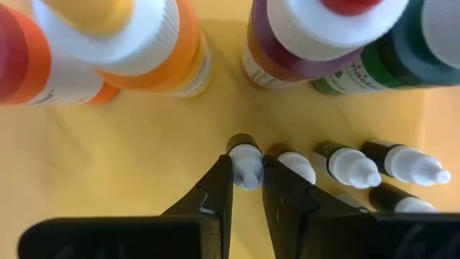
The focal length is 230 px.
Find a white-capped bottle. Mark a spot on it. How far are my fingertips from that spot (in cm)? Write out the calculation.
Where the fingertips would meet: at (251, 169), depth ≈ 10.9 cm
White-capped bottle: at (401, 161), depth ≈ 11.2 cm
Forward = object depth − fingertip depth = 11.2 − 10.9 = 0.3 cm
Right of the fingertips ≈ 7.3 cm
Down from the fingertips ≈ -0.3 cm
Distance = √(forward² + right² + down²) = √(0.3² + 7.3² + (-0.3)²) = 7.3 cm
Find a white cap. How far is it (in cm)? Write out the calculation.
Pixel: (245, 154)
Edges: (243, 144), (251, 189)
Size in pixels = √((251 − 243)² + (189 − 144)²) = 46 px
Real size ≈ 2.1 cm
Distance from the camera = focal length × real size / size in pixels = 230 × 2.1 / 46 = 10.5 cm
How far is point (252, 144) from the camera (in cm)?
11.3
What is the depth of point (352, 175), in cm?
10.6
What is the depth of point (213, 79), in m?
0.142
